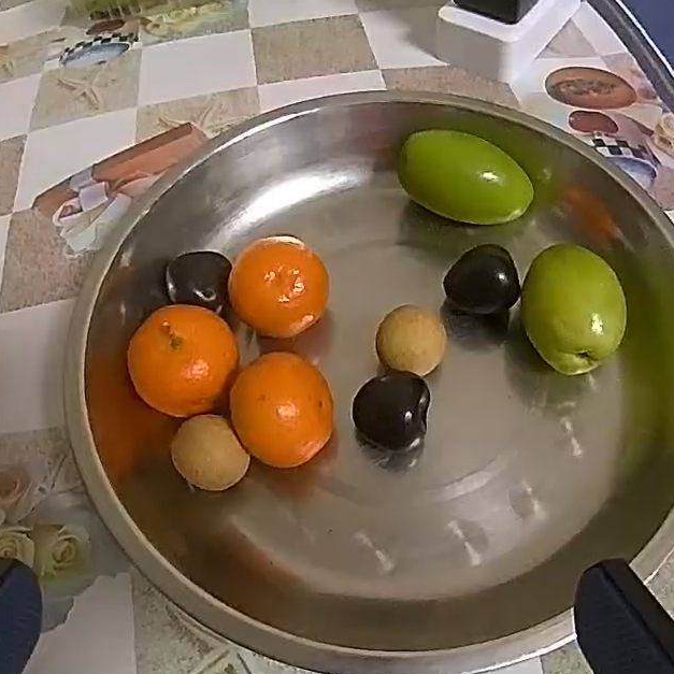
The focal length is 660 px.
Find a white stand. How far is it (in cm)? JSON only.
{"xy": [495, 49], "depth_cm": 30.2}
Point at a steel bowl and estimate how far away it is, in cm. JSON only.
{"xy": [441, 559], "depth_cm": 21.3}
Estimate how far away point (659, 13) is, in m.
0.34
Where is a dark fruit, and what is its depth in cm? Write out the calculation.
Pixel: (392, 403)
Edges: (384, 449), (395, 371)
Span in pixels = sqrt((395 - 384)^2 + (449 - 371)^2) = 79 px
True span ≈ 2.7 cm
Depth = focal length * true span / span in pixels = 660 * 2.7 / 79 = 22.6 cm
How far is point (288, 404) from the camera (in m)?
0.21
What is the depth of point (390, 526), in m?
0.22
